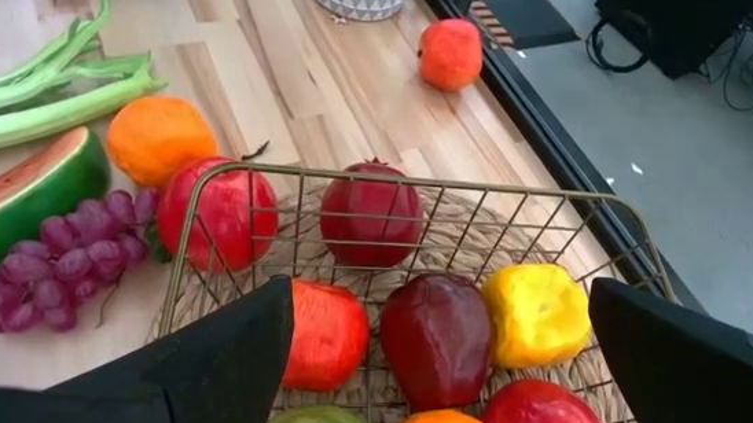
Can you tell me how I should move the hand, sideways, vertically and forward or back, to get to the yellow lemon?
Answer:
3.0 inches to the right; 4.5 inches down; 6.5 inches forward
